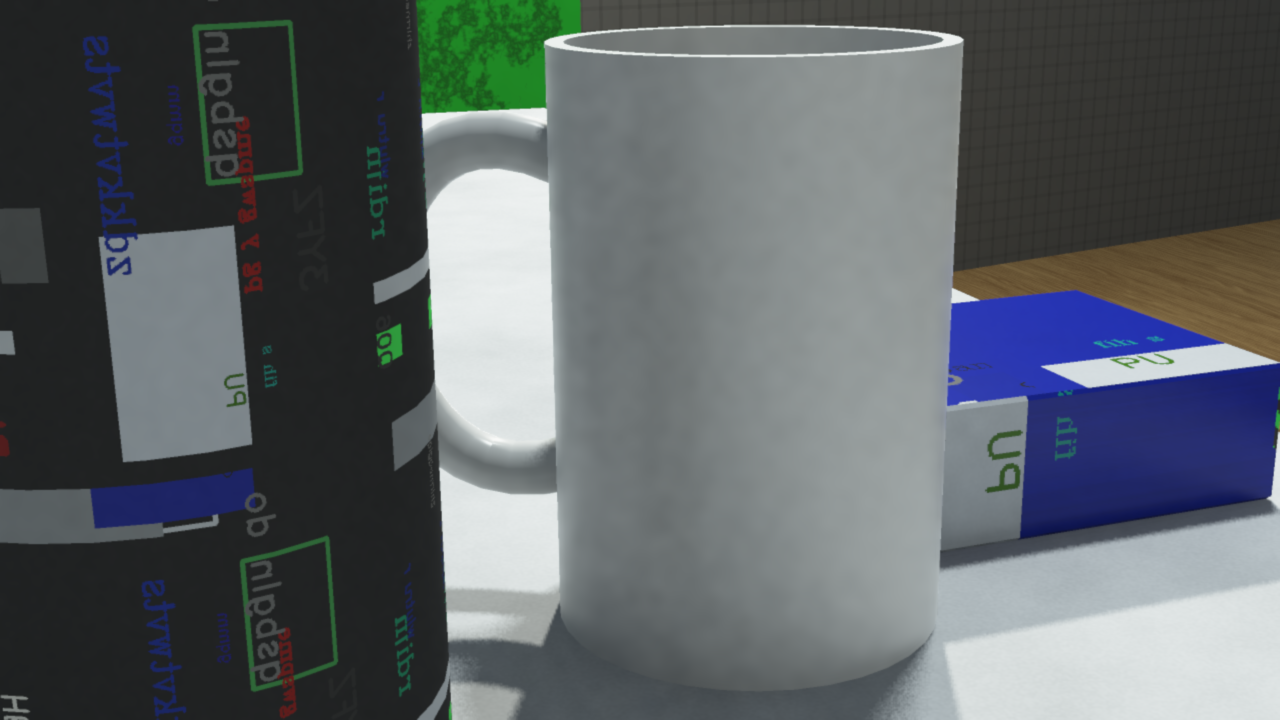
(1) Looking at this photo, is the box near (1095,419) or the mug near (737,342) farther from where the picture was taken? Tell me briefly.
Solution: The box sits farther back.
(2) How far does the point at (146,210) lie from the point of view of this shot? Tell me briefly.
Solution: Estimated at 14.4 centimeters.
(3) Roughly how far is the point at (1218,334) from the mug near (737,342) in the actual scene? Tell me briefly.
Solution: Roughly 384.1 centimeters in a straight line.
(4) How far off is the point at (442,321) from the point at (851,516)? Tell me briefly.
Solution: It comes to 25.5 centimeters.
(5) What's the camera depth reading for the point at (851,516)? Tell me briefly.
Solution: 24.1 centimeters, roughly.
